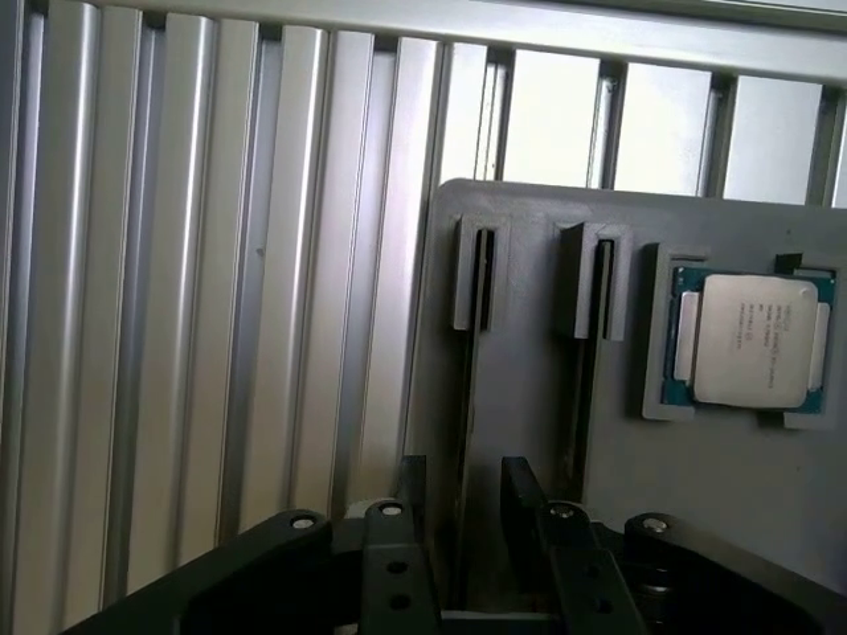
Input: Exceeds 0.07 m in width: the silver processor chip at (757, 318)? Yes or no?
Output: No.
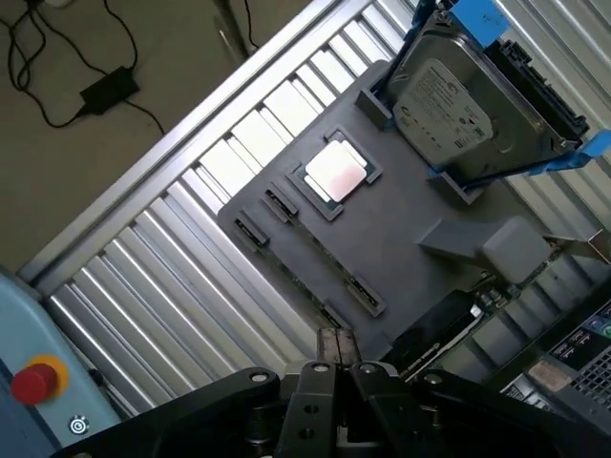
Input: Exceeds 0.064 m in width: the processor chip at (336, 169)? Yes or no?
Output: No.
